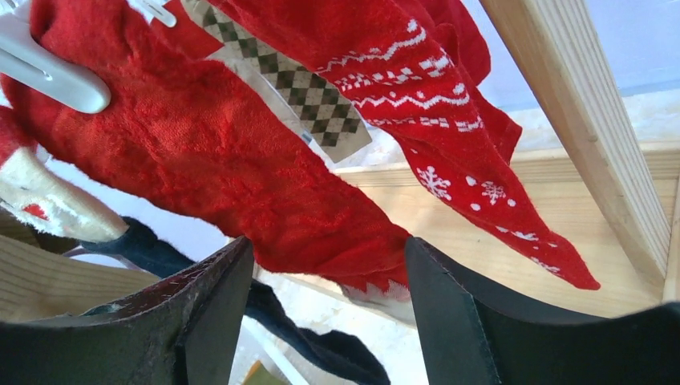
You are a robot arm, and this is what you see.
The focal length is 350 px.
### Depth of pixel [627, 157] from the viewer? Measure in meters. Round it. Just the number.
0.20

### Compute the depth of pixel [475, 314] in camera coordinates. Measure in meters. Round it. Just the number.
0.08

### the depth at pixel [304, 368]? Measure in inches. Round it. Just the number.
16

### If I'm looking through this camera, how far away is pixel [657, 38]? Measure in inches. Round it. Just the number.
15

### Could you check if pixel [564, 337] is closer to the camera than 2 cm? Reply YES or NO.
NO

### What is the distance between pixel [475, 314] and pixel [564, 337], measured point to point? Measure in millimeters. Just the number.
31

